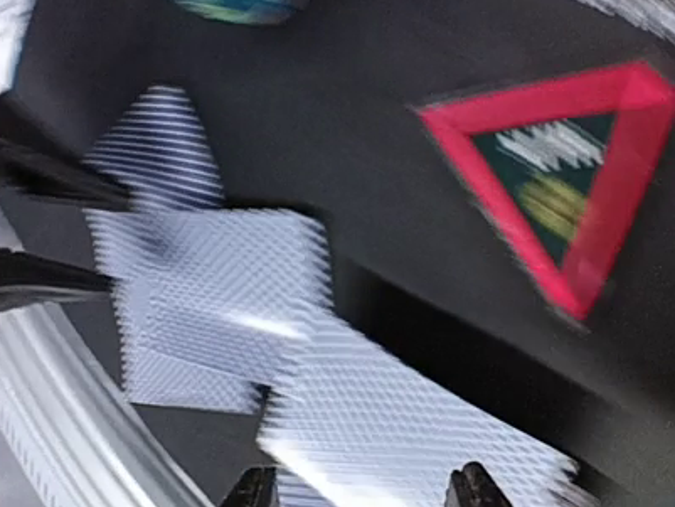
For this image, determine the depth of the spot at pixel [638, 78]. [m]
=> 0.117
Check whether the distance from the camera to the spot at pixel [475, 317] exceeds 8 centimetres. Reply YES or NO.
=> YES
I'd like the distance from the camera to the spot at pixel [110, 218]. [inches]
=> 9.9
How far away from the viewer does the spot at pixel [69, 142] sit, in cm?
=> 27.9
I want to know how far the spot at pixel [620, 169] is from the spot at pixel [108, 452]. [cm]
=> 28.4
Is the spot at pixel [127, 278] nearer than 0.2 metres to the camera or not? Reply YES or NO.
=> NO
